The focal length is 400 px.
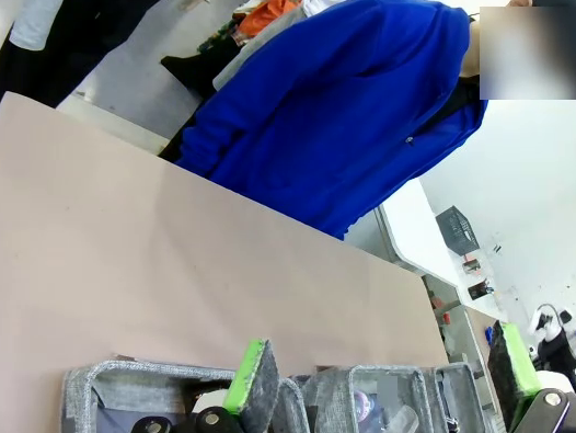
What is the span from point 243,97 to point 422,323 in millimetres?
661

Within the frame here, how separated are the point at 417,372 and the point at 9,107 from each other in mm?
725

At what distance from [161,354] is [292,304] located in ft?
0.801

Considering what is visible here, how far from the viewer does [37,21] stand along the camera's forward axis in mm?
649

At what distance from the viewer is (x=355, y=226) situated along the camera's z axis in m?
1.169

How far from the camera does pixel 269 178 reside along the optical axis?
2.251ft

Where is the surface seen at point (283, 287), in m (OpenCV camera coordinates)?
(-0.008, 0.109, 0.605)

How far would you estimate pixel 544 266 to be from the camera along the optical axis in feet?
6.695

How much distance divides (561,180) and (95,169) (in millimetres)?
2508

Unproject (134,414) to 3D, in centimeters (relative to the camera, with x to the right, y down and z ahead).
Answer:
(-15.9, 19.9, 34.8)

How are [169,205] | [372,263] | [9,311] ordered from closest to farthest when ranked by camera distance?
[9,311] → [169,205] → [372,263]

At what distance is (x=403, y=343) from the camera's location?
0.790m

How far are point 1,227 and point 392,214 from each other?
1004mm

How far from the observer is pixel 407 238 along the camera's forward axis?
3.743 feet

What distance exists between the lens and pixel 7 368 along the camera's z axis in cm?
27.7

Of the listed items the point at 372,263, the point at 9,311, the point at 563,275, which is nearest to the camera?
the point at 9,311

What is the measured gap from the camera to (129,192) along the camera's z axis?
479 millimetres

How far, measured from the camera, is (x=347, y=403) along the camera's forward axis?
1.450 ft

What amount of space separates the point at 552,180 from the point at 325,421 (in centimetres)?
233.0

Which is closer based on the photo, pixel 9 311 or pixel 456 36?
pixel 9 311

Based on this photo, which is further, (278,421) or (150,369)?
(278,421)

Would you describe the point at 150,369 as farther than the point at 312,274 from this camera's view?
No

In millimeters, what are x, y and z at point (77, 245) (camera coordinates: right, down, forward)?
(-233, 29, 395)
